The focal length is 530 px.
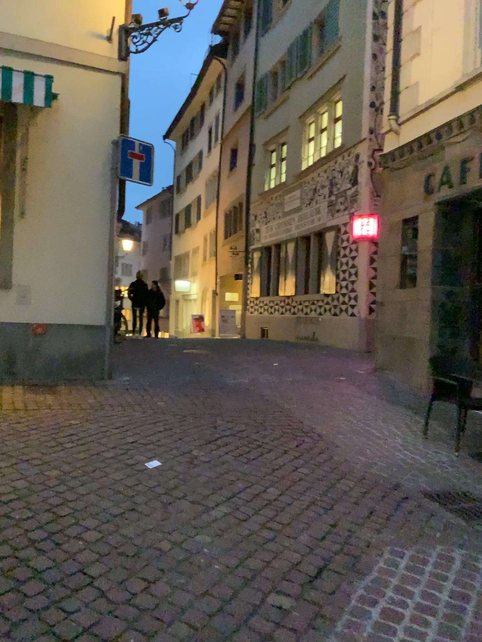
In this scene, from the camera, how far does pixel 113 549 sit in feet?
8.50

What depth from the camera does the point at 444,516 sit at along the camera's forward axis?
11.2 feet

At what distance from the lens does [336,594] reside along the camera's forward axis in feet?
7.90

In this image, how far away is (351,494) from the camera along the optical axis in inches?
142

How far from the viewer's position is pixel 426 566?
2.72 metres

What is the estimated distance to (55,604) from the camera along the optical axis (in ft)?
7.04

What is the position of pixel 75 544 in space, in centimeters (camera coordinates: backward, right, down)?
(-260, -80, 113)

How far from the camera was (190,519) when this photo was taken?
300cm

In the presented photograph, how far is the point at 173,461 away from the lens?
12.7ft

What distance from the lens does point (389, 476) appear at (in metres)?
4.03

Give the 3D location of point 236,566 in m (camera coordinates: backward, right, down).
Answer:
(-2.57, -0.02, 1.22)

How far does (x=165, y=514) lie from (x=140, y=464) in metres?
0.77

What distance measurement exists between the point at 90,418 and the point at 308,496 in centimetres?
218

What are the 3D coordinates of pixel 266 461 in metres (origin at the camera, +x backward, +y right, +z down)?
(-4.08, 0.20, 1.13)
